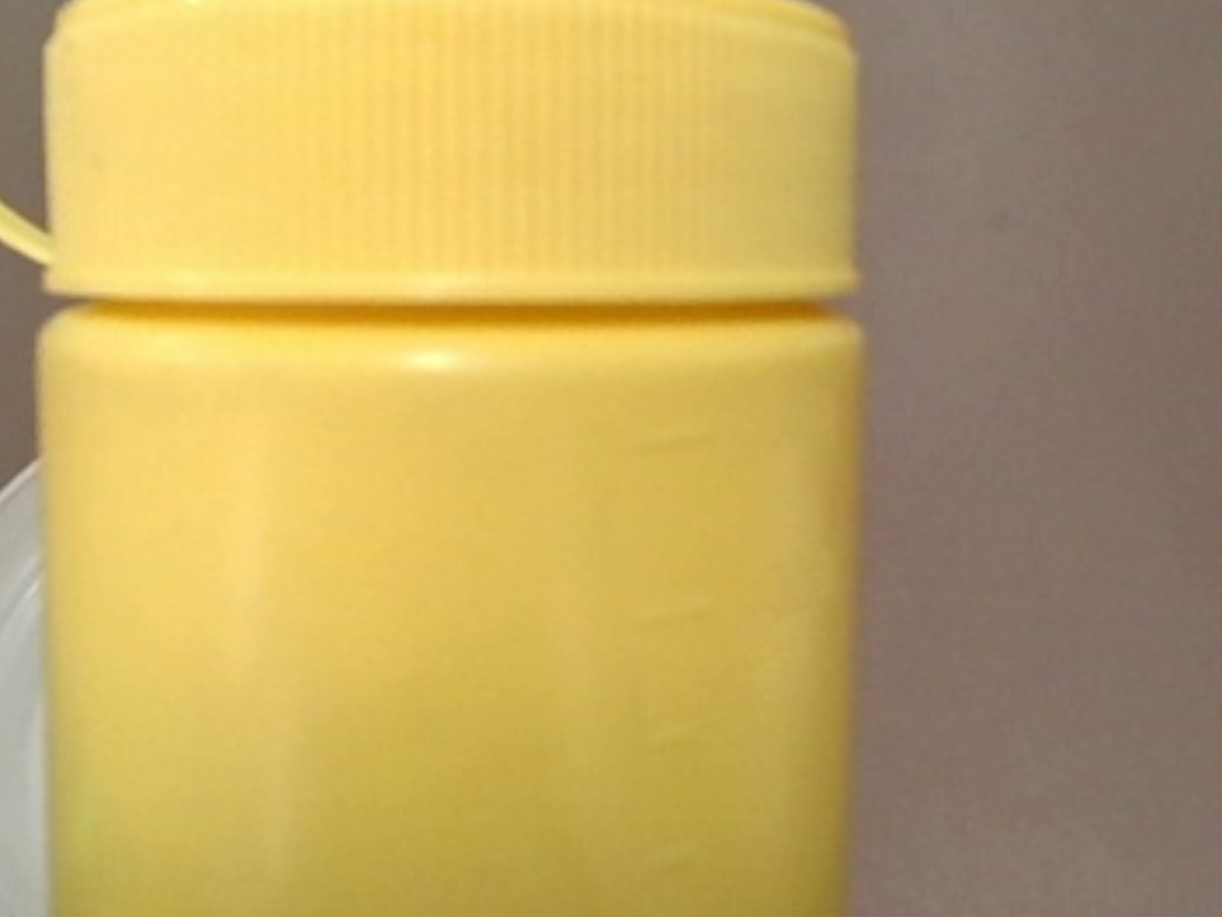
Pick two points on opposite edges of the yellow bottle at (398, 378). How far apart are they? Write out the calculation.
Physical size ≈ 5.4 cm
Edges: (42, 387), (854, 368)
Size in pixels = √((854 − 42)² + (387 − 368)²) = 812 px
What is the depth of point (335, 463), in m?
0.077
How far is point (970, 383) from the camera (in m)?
0.416
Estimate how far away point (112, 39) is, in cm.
8.3
